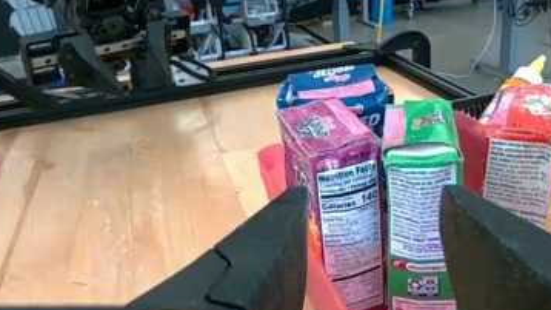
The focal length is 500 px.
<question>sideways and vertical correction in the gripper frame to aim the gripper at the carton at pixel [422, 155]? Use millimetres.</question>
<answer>Right: 36 millimetres, then down: 44 millimetres</answer>
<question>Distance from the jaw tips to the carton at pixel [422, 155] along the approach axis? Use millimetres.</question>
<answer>120 millimetres</answer>
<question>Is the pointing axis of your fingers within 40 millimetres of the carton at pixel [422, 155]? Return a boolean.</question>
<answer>False</answer>
